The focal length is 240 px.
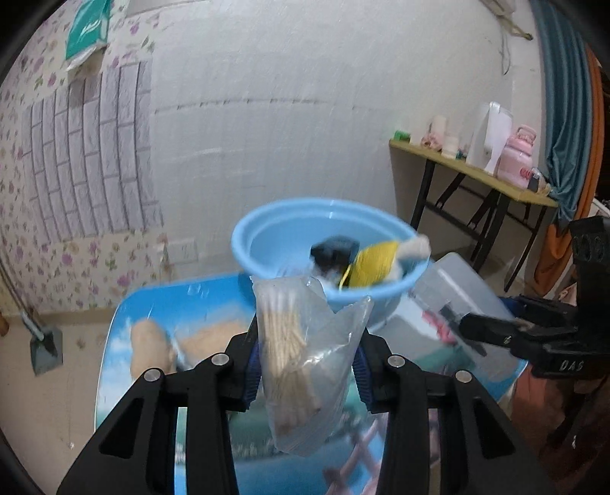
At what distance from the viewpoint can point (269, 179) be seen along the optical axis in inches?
30.54

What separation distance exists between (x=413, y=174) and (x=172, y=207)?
40.29 inches

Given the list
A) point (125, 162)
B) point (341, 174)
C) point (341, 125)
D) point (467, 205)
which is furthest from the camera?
point (467, 205)

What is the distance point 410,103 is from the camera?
30.07 inches

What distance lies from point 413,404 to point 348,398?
17.9 cm

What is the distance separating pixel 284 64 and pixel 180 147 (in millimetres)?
425

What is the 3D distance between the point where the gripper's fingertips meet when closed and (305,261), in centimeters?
27.0

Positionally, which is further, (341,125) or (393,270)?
(341,125)

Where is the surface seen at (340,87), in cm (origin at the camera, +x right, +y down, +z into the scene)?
(11.9, -58.8, 65.9)

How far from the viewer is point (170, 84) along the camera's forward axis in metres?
0.474

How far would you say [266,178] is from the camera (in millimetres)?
769

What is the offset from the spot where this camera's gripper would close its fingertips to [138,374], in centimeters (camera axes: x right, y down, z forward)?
(-13.4, 6.1, 0.2)

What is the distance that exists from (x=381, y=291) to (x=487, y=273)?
65.38 inches

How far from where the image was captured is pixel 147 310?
0.277m

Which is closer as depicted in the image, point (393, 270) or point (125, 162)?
point (393, 270)

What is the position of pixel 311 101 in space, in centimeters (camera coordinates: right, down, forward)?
(1.6, -51.7, 66.4)

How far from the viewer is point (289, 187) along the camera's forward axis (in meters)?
0.817

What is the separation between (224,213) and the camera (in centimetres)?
78.3

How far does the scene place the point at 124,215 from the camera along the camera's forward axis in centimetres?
63.4

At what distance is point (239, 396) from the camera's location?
0.208 ft

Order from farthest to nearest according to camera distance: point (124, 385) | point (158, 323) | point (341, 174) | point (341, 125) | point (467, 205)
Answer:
point (467, 205), point (341, 174), point (341, 125), point (158, 323), point (124, 385)

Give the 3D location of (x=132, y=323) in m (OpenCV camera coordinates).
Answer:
(-0.245, 0.096, 0.252)

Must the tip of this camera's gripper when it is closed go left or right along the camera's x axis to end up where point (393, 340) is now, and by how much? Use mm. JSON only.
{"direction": "right", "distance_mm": 110}

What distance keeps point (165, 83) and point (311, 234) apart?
65.3 centimetres

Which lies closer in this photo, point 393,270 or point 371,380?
point 371,380

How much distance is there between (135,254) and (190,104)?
1.903ft

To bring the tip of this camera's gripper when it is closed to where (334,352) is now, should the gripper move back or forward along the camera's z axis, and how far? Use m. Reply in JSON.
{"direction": "back", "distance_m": 0.043}
